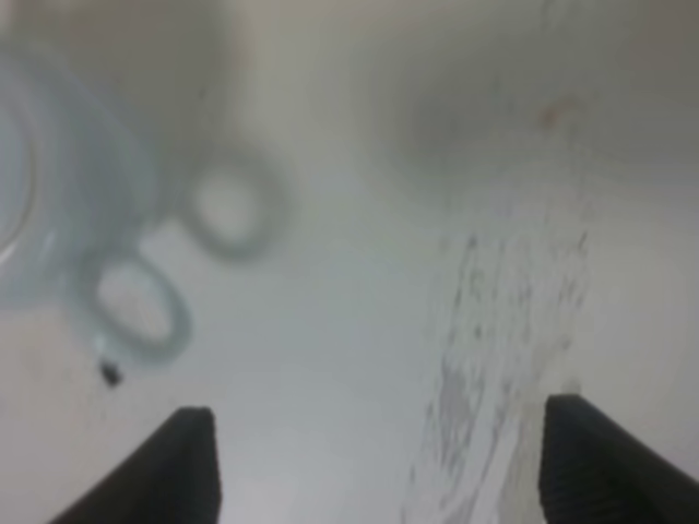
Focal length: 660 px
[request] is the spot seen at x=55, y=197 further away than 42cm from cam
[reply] no
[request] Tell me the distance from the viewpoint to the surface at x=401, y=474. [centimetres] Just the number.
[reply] 22.0
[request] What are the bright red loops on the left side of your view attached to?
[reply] The loops are pale blue-grey, not red; they're attached to a pale rounded object.
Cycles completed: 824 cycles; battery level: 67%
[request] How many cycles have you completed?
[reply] 824 cycles
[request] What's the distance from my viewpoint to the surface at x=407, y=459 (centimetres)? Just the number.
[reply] 21.9
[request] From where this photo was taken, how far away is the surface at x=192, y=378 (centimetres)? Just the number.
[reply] 22.5
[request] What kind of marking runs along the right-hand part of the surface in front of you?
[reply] Dark, patchy streaks and specks
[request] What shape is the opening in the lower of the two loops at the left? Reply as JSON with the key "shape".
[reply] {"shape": "oval"}
